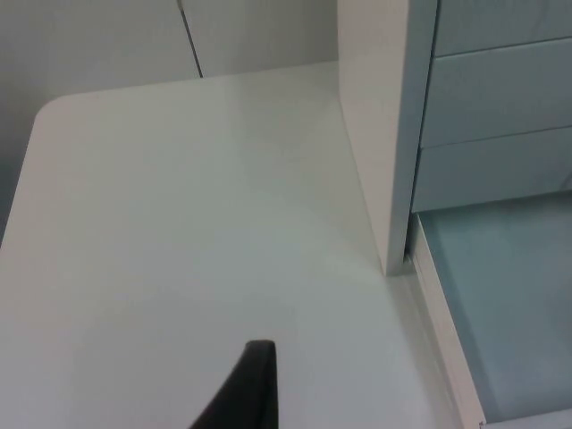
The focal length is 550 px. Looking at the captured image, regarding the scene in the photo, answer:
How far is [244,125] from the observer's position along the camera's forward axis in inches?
25.73

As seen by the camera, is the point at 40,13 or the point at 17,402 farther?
the point at 40,13

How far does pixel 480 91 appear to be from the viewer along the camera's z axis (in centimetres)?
33.6

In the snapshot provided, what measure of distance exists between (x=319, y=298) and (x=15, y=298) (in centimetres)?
29.8

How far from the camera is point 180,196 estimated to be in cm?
59.9

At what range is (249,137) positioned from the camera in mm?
641

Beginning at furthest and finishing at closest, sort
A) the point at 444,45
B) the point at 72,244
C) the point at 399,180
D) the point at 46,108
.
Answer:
the point at 46,108, the point at 72,244, the point at 399,180, the point at 444,45

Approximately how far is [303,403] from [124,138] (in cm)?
38.9

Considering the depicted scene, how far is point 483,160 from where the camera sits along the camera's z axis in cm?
39.2

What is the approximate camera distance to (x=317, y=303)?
19.88 inches

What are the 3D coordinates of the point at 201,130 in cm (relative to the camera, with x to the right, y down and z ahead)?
(-10.5, -11.2, 65.6)

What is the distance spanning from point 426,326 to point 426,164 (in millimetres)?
164

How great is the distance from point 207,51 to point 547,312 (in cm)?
47.6

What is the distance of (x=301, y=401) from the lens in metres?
0.454

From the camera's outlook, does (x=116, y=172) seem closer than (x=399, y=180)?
No

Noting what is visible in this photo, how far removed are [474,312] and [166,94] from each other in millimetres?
457

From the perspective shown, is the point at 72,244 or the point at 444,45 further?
the point at 72,244

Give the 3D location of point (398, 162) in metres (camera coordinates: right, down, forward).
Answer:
(0.075, -0.043, 0.380)

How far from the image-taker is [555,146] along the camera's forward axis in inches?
15.24

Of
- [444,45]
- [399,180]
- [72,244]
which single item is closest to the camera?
[444,45]

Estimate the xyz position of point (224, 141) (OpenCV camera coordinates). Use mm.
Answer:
(-76, -97, 642)

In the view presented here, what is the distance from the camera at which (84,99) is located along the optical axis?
71.2 centimetres

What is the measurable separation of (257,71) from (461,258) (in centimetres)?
36.5
